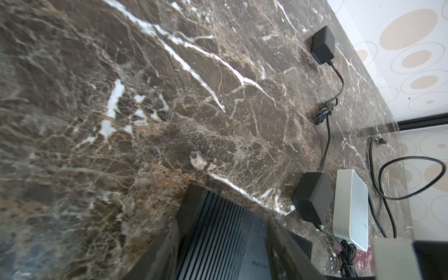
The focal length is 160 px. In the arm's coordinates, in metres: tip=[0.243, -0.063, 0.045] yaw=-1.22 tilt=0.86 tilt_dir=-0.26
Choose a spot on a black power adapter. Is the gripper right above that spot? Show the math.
Black power adapter: pixel (313, 196)
Going straight down, the gripper lands at: (210, 225)
Offset right in the image ≈ 0.137 m
Offset up in the image ≈ 0.007 m
Image right, in the arm's axes = (cos(yaw), sin(yaw)) = (cos(-1.22), sin(-1.22)) = (0.344, -0.939)
Image up, in the arm's axes = (-sin(yaw), cos(yaw)) = (0.939, 0.344)
Move = offset right × image right + offset up × image up = 0.137 × (0.344, -0.939) + 0.007 × (0.939, 0.344) = (0.054, -0.126) m
New position = tip + move = (0.243, -0.063) + (0.054, -0.126) = (0.297, -0.189) m
Length of the move = √(0.054² + (-0.126)²) = 0.137 m
Lined up (within 0.02 m)? 0.137 ≥ 0.02, so no
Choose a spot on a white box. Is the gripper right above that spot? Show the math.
White box: pixel (350, 205)
Going straight down, the gripper lands at: (210, 225)
Offset right in the image ≈ 0.245 m
Offset up in the image ≈ -0.013 m (as if seen from straight overhead; perspective puts the point's pixel above the landing spot)
Image right, in the arm's axes = (cos(yaw), sin(yaw)) = (cos(-1.22), sin(-1.22)) = (0.344, -0.939)
Image up, in the arm's axes = (-sin(yaw), cos(yaw)) = (0.939, 0.344)
Move = offset right × image right + offset up × image up = 0.245 × (0.344, -0.939) + (-0.013) × (0.939, 0.344) = (0.072, -0.235) m
New position = tip + move = (0.243, -0.063) + (0.072, -0.235) = (0.315, -0.298) m
Length of the move = √(0.072² + (-0.235)²) = 0.246 m
Lined up (within 0.02 m)? 0.246 ≥ 0.02, so no
